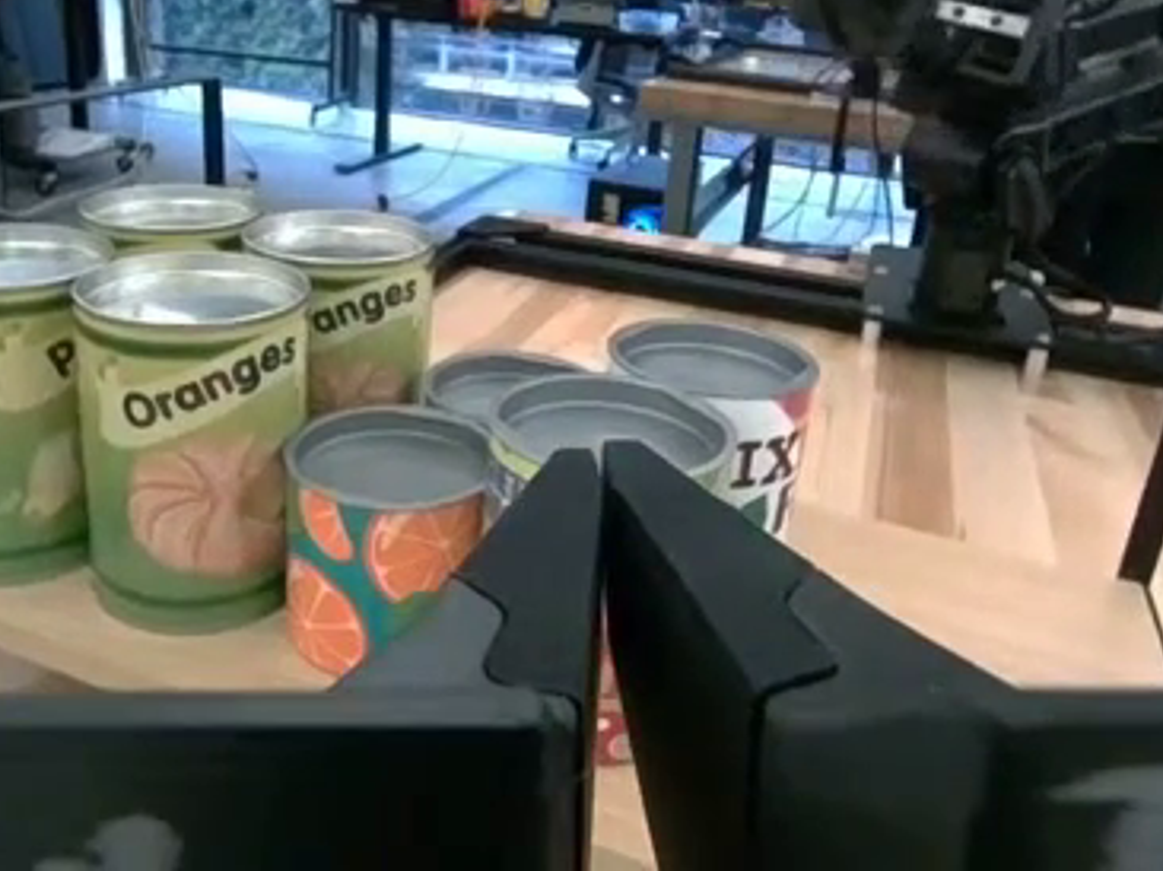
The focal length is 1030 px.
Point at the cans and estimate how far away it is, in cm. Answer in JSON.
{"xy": [208, 424], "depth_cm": 28.7}
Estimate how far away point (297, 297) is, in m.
0.315
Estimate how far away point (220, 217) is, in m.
0.373
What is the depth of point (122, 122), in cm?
444.8
